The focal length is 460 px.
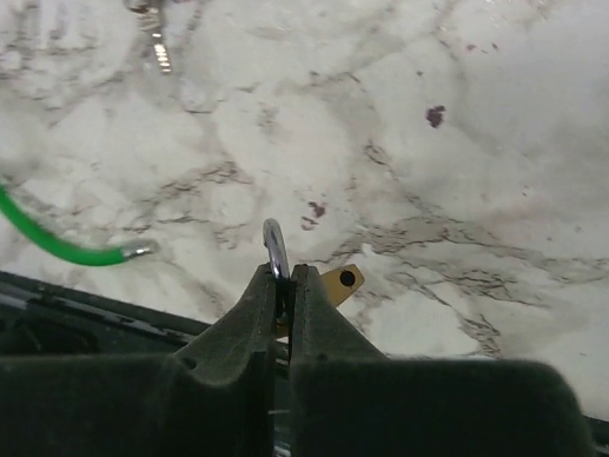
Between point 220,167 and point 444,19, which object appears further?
point 220,167

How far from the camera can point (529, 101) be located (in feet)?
0.57

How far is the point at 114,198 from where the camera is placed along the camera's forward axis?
33.0 centimetres

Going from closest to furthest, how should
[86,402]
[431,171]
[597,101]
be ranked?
[86,402], [597,101], [431,171]

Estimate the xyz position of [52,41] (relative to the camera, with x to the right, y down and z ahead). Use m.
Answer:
(-0.166, -0.123, 0.302)

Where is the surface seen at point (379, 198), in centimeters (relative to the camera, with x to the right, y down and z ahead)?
(3.6, -1.5, 22.3)

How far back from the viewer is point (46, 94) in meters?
0.33

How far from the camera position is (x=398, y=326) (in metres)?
0.25

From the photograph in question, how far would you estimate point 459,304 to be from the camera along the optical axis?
222 millimetres

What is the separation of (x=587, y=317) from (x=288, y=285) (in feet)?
0.47

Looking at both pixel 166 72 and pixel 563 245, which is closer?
pixel 563 245

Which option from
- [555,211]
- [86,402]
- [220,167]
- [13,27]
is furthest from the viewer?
[13,27]

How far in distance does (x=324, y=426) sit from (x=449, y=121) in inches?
7.16

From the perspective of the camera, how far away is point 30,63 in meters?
0.32

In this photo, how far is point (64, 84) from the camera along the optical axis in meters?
0.31

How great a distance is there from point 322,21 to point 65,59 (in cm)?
19.3

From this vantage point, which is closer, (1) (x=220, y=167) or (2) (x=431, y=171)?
(2) (x=431, y=171)

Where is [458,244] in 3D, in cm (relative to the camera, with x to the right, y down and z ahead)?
(7.1, 0.7, 21.1)

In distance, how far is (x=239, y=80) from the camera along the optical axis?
0.24m

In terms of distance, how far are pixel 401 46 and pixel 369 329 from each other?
0.484 ft

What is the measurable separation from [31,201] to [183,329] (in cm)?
17.7

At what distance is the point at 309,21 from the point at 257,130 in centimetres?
6.2

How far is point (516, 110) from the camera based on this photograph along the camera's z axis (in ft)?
0.58
